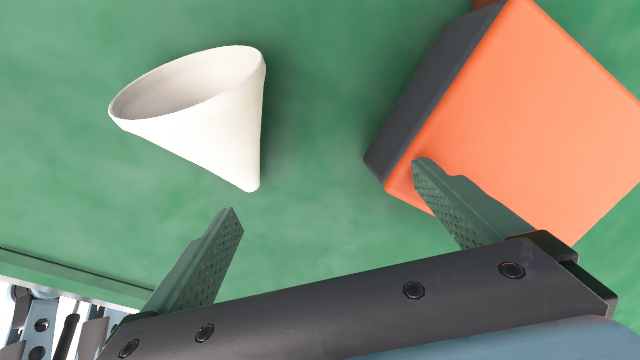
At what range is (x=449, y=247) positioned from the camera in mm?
259

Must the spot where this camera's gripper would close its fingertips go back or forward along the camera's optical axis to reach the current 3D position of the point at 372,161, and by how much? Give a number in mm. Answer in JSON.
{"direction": "forward", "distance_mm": 32}

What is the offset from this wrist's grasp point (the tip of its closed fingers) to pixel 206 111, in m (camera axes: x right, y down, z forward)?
(-0.053, -0.042, -0.040)

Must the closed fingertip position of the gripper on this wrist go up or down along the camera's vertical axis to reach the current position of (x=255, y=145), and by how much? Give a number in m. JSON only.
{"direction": "up", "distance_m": 0.034}

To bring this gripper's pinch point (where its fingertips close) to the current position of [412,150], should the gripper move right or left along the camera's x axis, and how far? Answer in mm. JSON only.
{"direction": "right", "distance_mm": 53}

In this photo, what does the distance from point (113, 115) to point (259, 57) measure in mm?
78

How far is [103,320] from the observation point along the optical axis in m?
0.598

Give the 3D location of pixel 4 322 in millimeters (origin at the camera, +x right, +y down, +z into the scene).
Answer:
(-1629, 736, 1275)

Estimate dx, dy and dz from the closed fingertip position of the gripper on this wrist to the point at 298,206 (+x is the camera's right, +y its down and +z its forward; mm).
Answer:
(-21, 13, 70)

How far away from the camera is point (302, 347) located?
5.0cm

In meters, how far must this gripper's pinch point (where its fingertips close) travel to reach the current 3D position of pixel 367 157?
0.063

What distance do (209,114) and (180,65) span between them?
84mm

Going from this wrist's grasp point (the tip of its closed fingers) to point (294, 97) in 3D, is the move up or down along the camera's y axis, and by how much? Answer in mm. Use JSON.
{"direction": "up", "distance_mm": 73}

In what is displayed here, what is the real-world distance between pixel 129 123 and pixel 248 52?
3.23 inches

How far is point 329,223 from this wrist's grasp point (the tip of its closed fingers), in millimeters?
86

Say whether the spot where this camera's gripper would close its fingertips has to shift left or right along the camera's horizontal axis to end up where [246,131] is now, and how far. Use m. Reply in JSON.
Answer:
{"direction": "left", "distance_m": 0.044}

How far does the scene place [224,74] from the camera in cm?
17.3

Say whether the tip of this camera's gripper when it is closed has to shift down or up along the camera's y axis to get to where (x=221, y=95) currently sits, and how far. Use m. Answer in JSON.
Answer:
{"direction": "up", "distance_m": 0.049}

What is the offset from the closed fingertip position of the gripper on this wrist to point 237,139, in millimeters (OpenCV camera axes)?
(-48, -34, -12)

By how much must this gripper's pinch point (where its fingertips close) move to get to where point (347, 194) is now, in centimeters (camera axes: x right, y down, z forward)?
(2.3, 0.2, 7.1)
